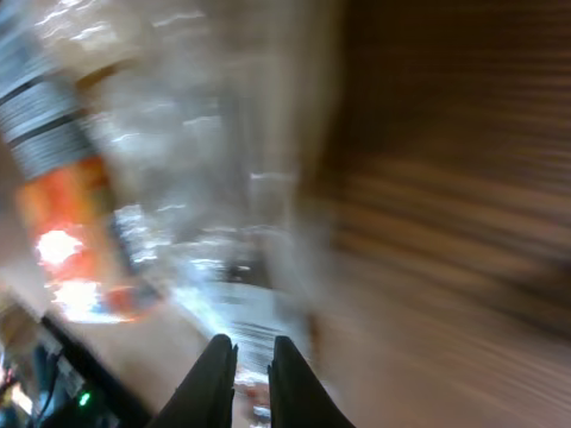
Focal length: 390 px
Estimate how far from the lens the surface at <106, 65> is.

approx. 0.120 m

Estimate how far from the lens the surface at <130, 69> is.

approx. 0.118 m

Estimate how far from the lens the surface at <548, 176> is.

approx. 0.088 m

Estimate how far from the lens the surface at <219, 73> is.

approx. 0.110 m

